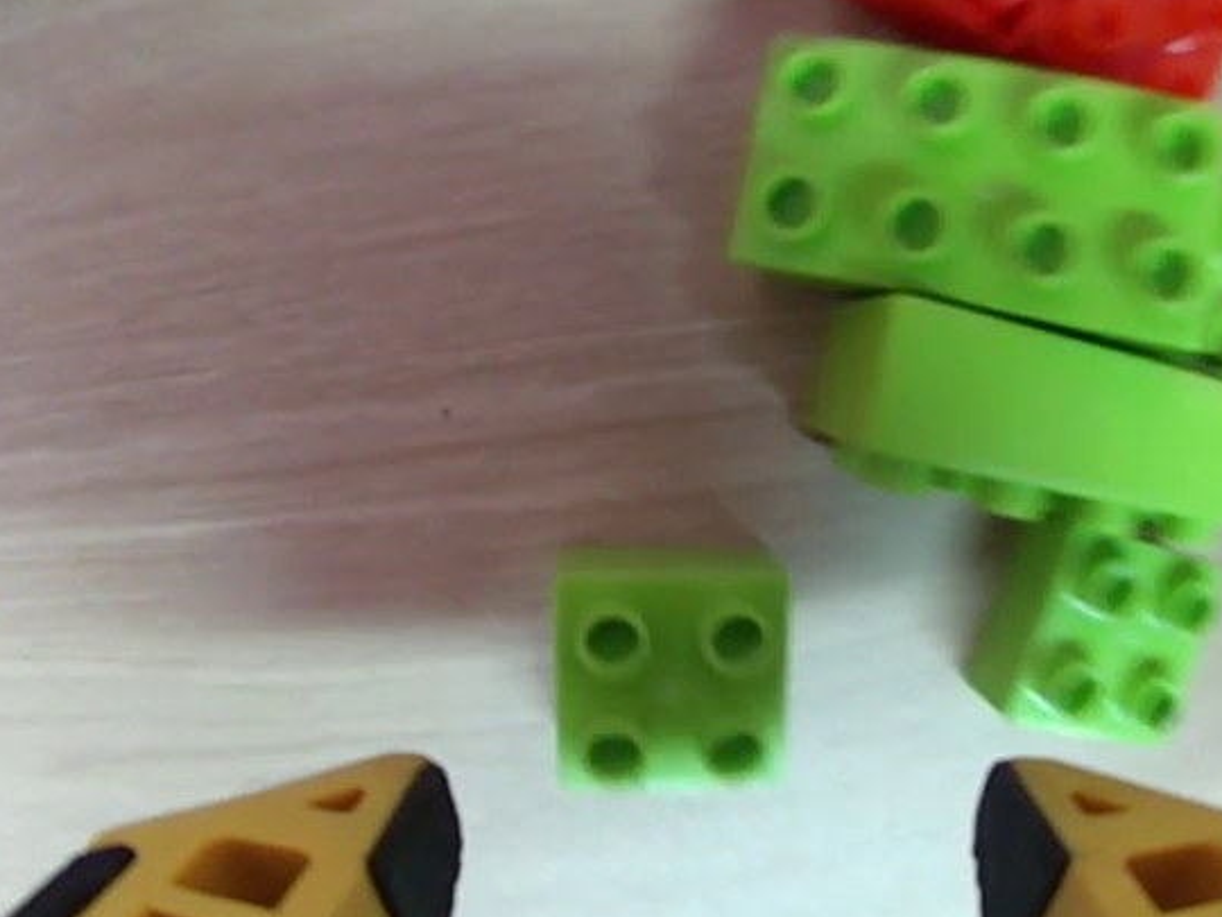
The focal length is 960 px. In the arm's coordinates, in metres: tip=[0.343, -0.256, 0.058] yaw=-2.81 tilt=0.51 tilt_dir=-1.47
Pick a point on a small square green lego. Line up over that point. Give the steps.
Small square green lego: at (675, 696)
Spot straight below the gripper: (694, 706)
Error right in the image ≈ -0.003 m
Error up in the image ≈ 0.001 m
Image right, in the arm's axes = (cos(yaw), sin(yaw)) = (cos(-2.81), sin(-2.81)) = (-0.946, -0.326)
Image up, in the arm's axes = (-sin(yaw), cos(yaw)) = (0.326, -0.946)
Move = error right × image right + error up × image up = -0.003 × (-0.946, -0.326) + 0.001 × (0.326, -0.946) = (0.003, 0.000) m
New position = tip + move = (0.343, -0.256) + (0.003, 0.000) = (0.346, -0.256) m
Distance to move = √(0.003² + 0.000²) = 0.003 m
Lined up already (within 0.02 m)? 0.003 < 0.02, so yes
